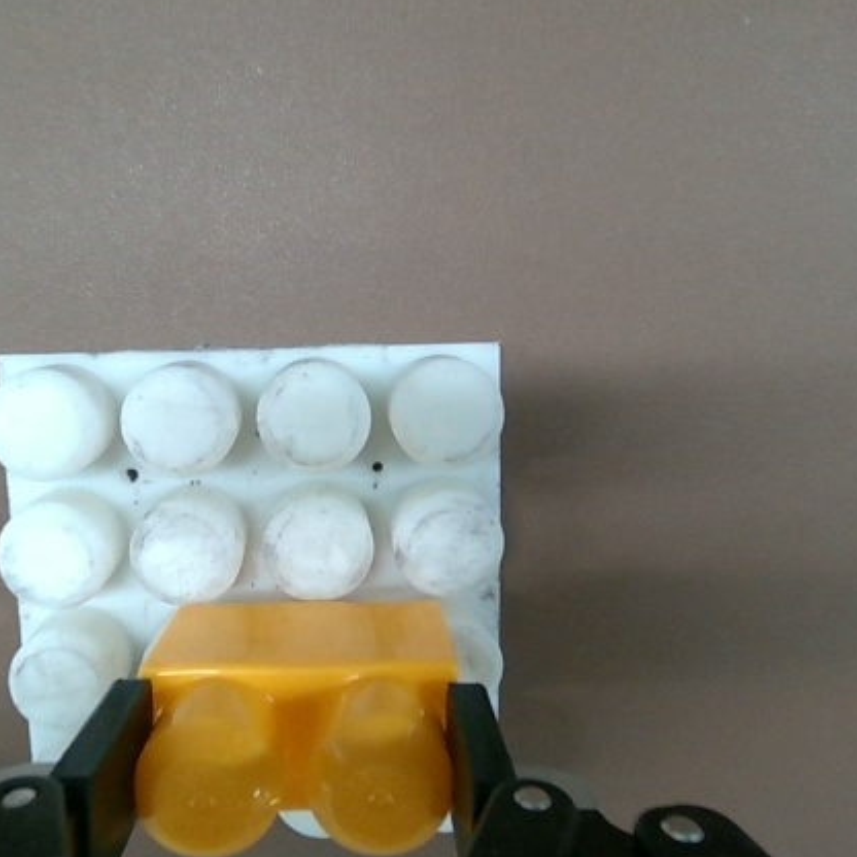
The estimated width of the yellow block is 2.1 inches.
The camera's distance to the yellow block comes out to 6.0 inches.
